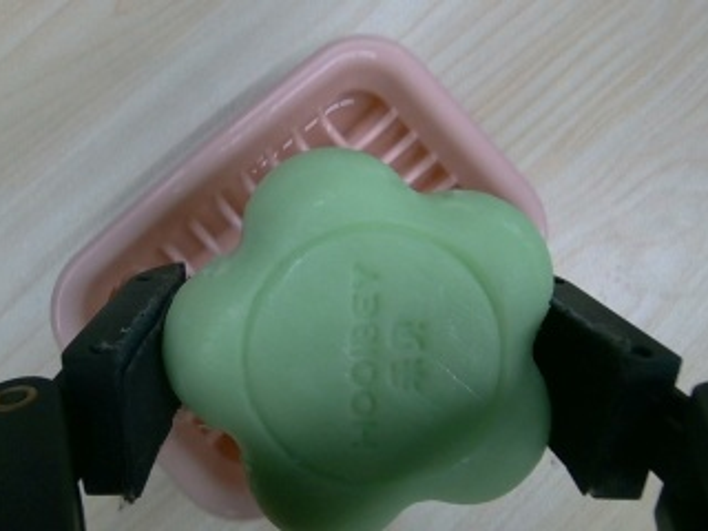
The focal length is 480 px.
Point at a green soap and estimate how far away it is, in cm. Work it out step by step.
Position in the image: (350, 330)
Edges: (164, 338), (534, 338)
Apparent size = 534 - 164 = 370 px
Actual size: about 5.9 cm
Distance = focal length * actual size / apparent size = 480 * 5.9 / 370 = 7.7 cm
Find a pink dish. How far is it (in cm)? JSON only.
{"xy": [361, 100], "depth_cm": 14.5}
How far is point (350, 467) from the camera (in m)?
0.07
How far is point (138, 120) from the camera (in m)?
0.16
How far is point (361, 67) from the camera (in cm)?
13.2
